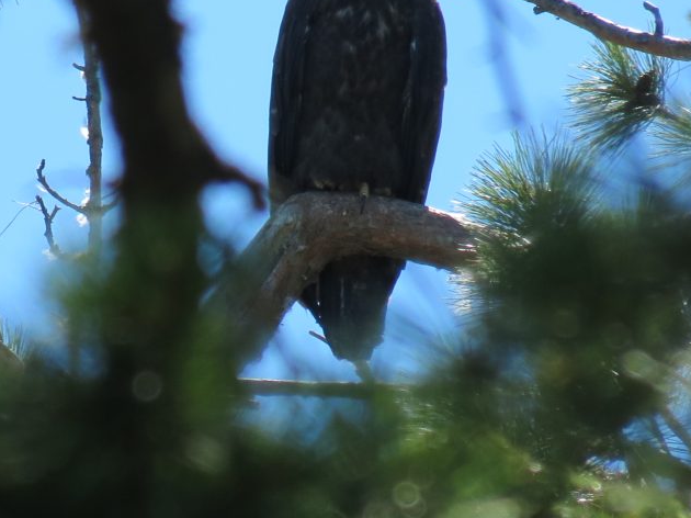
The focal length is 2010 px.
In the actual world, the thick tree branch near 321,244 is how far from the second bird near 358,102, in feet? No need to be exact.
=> Approx. 2 feet.
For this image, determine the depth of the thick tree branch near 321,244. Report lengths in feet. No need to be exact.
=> Approx. 11 feet.
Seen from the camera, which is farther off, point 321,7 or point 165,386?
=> Point 321,7.
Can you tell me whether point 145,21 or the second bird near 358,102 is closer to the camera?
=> Point 145,21.
